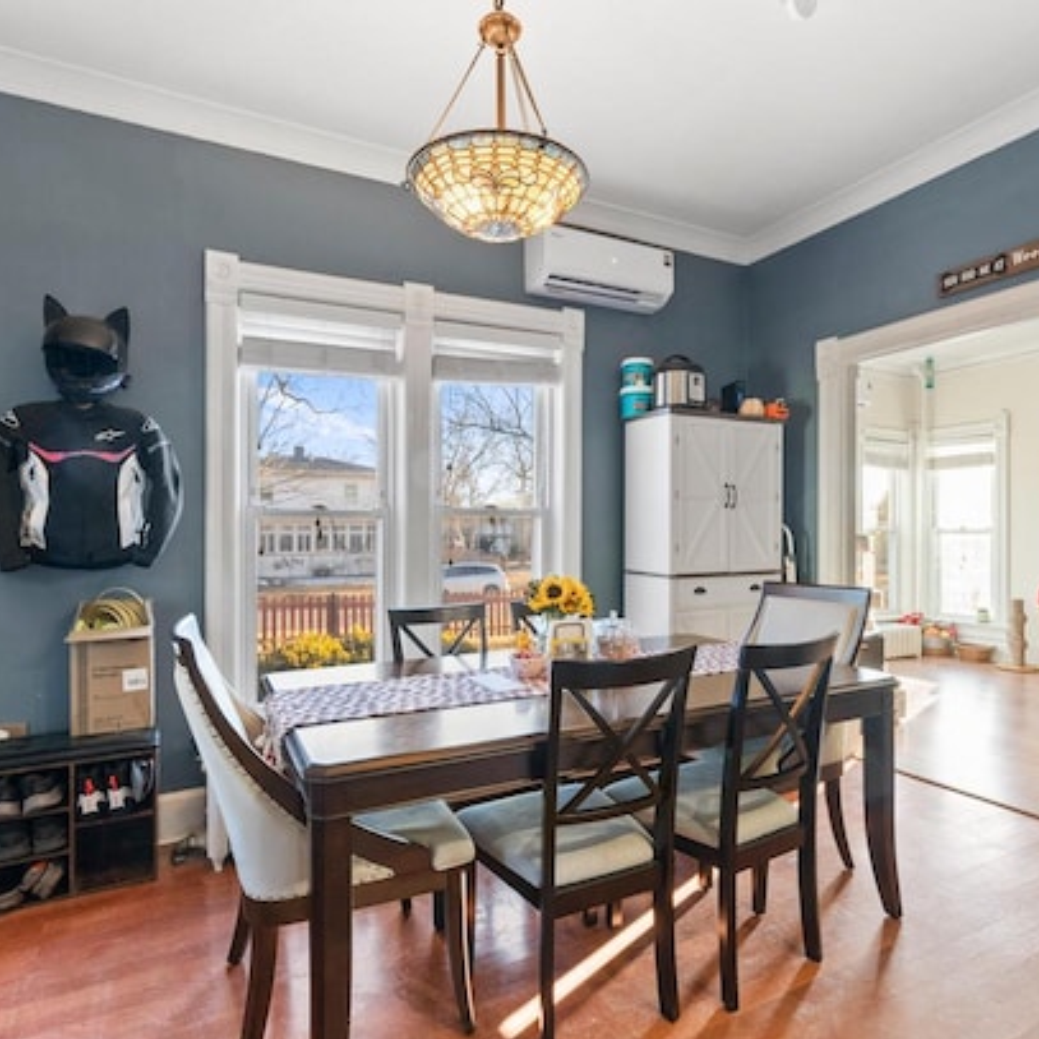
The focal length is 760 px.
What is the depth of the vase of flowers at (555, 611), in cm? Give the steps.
Opposite edges: (554, 573), (554, 658)
Actual size: about 28.8 cm
Apparent size = 658 - 573 = 85 px
Depth = focal length * actual size / apparent size = 760 * 28.8 / 85 = 257.5 cm
